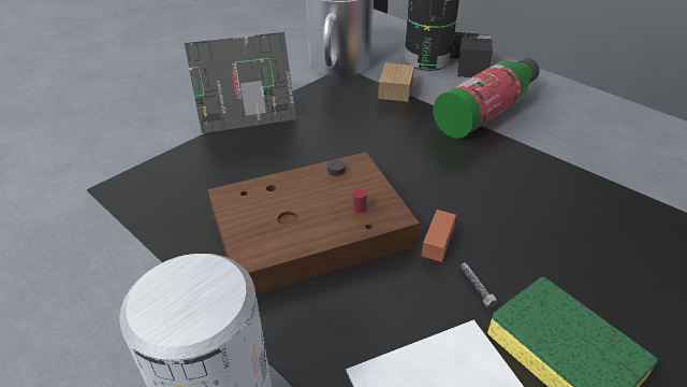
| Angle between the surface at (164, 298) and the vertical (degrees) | 90 |
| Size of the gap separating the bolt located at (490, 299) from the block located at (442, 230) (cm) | 1.6 |
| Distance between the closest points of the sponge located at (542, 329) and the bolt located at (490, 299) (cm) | 1.2 |
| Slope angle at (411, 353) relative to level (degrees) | 0 |
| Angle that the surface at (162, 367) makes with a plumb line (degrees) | 0 |
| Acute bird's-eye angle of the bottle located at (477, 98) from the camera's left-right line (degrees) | 44 |
